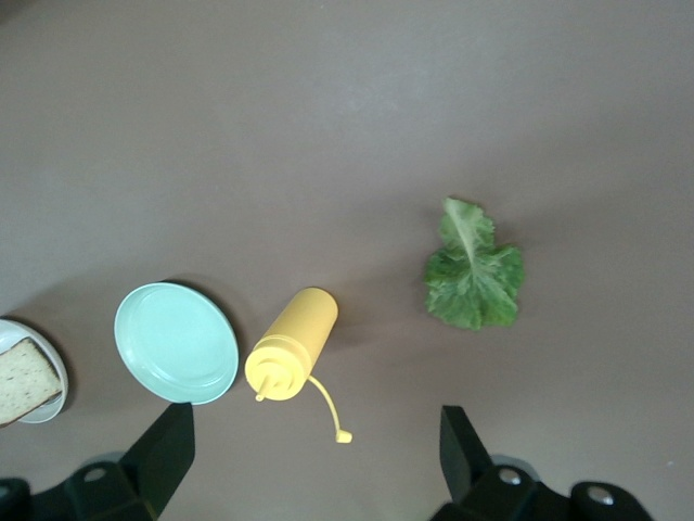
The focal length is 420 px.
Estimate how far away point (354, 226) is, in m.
0.523
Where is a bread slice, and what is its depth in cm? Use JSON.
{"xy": [29, 382], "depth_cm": 71.0}
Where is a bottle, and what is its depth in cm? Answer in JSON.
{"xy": [280, 363], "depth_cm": 40.7}
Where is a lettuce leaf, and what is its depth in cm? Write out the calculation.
Pixel: (473, 277)
Edge pixels: (462, 326), (489, 218)
Size in the image = √((489 − 462)² + (326 − 218)²) = 111 px
Physical size ≈ 13.8 cm
Depth = focal length × physical size ÷ size in the image = 420 × 13.8 ÷ 111 = 52.2 cm
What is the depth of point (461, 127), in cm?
46.2
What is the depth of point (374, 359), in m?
0.576
